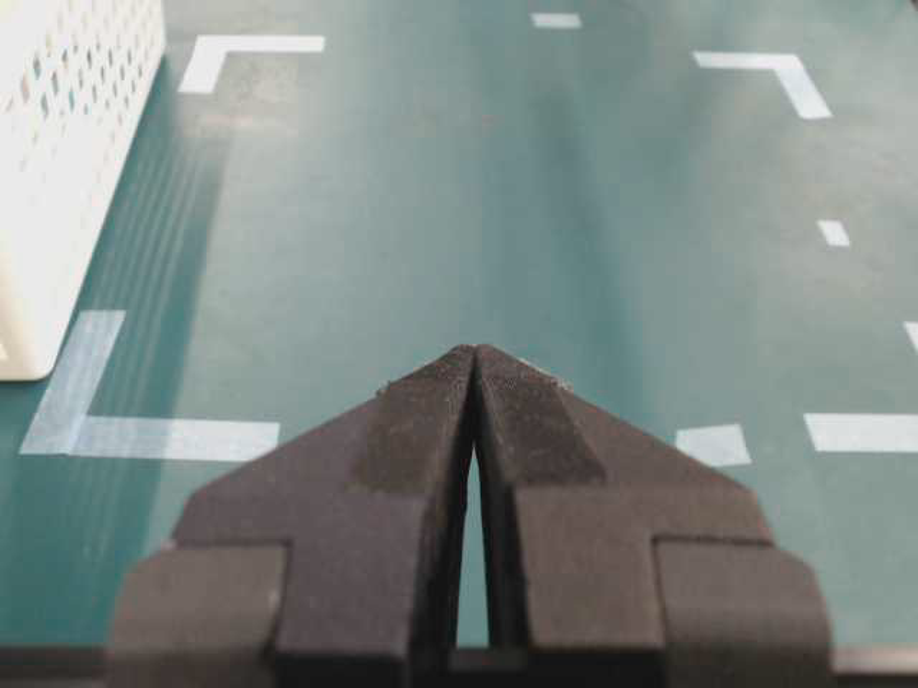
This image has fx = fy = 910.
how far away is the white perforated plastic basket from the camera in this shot Approximately 0.361 m.
